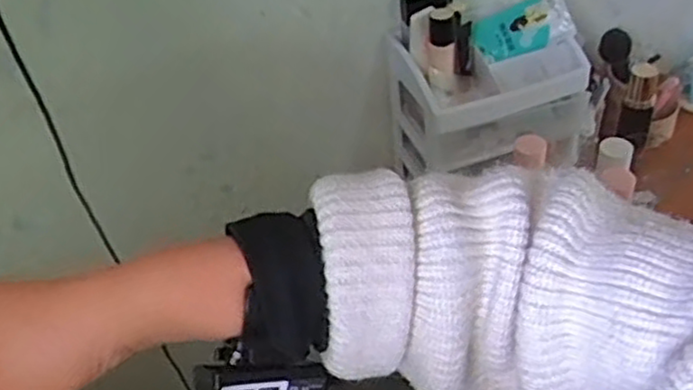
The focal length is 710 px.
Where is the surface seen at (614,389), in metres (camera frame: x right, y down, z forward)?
(0.130, 0.094, 0.342)

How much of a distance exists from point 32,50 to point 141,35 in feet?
0.46

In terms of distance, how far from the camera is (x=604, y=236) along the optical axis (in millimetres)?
350

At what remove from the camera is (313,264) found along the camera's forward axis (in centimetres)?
36.5

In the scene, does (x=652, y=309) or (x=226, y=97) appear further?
(x=226, y=97)

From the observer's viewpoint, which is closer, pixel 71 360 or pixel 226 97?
pixel 71 360

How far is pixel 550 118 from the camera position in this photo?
98.8 centimetres

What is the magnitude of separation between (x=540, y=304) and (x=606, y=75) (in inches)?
33.31

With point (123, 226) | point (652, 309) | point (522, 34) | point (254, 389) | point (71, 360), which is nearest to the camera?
point (652, 309)

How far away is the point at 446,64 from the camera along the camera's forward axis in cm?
95.5

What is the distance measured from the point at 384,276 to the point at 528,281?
72 mm

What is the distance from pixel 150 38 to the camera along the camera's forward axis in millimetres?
938

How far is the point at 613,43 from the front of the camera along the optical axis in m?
1.07

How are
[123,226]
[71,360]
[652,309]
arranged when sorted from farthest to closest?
[123,226], [71,360], [652,309]

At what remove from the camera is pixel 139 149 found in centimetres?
107.3

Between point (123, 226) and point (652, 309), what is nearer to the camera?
point (652, 309)

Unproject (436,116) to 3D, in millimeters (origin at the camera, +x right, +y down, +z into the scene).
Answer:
(120, -104, 945)

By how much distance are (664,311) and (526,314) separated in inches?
2.66

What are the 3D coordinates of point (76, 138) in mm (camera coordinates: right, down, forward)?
(-391, -82, 1038)

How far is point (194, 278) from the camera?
0.36 metres

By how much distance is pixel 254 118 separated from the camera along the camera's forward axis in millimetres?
1060

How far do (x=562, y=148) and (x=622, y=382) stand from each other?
0.73m

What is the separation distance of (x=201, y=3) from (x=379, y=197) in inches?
24.99
